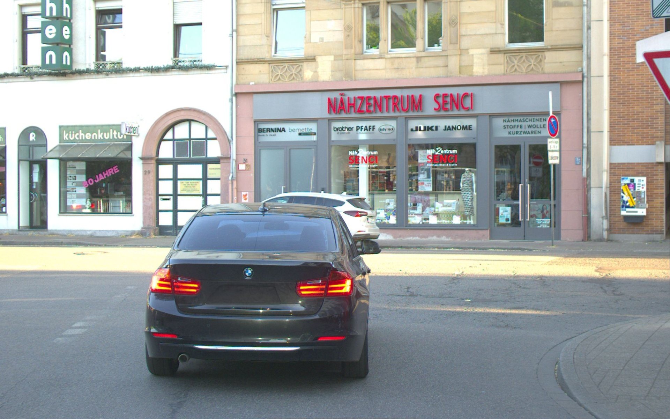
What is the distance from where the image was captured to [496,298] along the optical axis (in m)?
16.6

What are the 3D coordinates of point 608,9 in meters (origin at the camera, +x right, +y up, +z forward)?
(7.52, 5.30, 32.67)

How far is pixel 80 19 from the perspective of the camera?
3803 centimetres

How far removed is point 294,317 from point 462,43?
26217 mm

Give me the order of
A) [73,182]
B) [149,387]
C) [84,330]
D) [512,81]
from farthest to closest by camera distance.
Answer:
1. [73,182]
2. [512,81]
3. [84,330]
4. [149,387]

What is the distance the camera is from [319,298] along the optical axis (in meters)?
8.82

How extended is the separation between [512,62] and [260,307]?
1025 inches

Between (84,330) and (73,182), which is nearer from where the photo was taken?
(84,330)

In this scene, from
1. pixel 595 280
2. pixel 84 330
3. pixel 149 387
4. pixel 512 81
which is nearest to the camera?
pixel 149 387

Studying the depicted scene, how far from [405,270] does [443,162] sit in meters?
13.6

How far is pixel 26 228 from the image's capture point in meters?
39.5

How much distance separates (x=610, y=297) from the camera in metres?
16.9

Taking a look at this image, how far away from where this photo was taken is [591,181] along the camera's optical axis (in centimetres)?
3286

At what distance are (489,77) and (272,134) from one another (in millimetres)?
7002

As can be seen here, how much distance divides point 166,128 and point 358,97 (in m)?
6.45

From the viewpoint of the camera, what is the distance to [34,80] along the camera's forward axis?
39.3 metres

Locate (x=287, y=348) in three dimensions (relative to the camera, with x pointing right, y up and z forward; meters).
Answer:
(-0.33, -1.02, 8.58)

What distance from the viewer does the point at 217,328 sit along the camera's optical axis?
872 centimetres

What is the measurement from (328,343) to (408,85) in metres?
26.3

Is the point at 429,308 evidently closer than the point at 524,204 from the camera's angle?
Yes

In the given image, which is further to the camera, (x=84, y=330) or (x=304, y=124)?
(x=304, y=124)

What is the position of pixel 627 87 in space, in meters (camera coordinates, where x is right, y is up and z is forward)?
(8.01, 3.18, 32.53)

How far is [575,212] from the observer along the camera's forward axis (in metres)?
33.0
